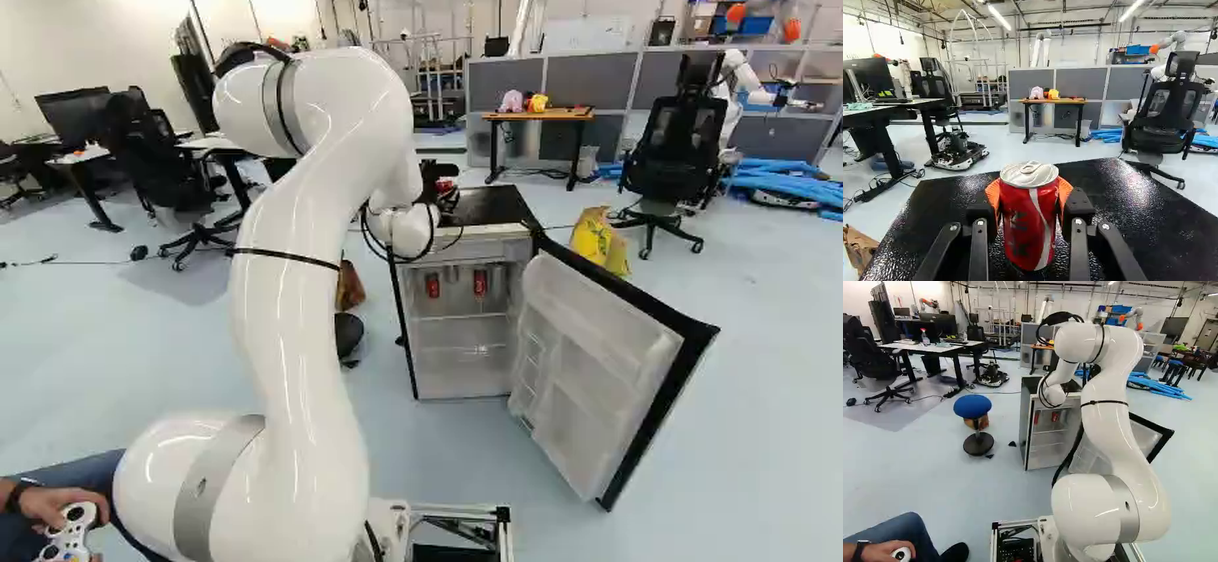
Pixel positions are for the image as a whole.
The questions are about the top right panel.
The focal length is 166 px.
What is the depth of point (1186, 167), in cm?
205.1
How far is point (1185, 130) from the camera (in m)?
1.488
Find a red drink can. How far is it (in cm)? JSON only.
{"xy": [1028, 225], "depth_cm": 14.8}
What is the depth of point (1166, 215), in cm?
24.6
